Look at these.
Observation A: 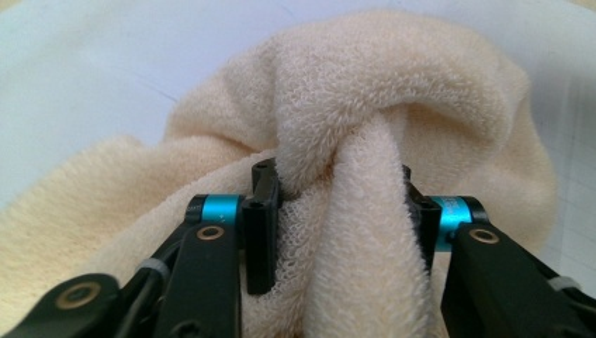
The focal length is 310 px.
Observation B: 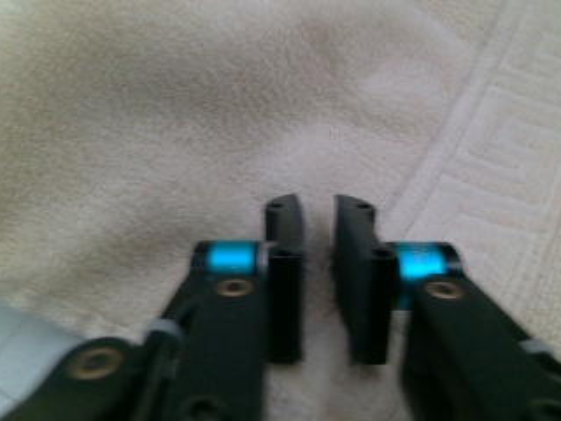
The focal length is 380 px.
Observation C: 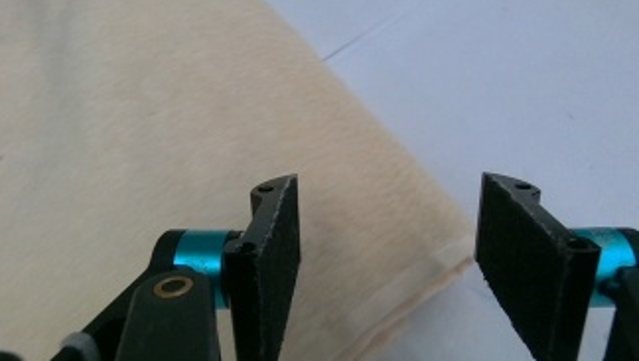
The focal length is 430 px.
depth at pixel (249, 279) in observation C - 7.3 cm
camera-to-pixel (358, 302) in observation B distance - 8.1 cm
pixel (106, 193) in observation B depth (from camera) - 9.9 cm
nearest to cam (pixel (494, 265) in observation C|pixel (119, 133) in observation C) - pixel (494, 265) in observation C
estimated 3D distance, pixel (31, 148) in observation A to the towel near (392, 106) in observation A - 21.7 cm
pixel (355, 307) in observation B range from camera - 8.4 cm
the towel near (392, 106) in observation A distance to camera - 10.4 cm
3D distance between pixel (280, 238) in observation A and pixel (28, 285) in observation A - 11.6 cm
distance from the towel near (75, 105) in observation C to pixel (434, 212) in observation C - 15.6 cm
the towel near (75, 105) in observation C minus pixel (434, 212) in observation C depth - 4.5 cm
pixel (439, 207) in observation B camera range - 11.0 cm
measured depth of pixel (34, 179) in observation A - 18.0 cm
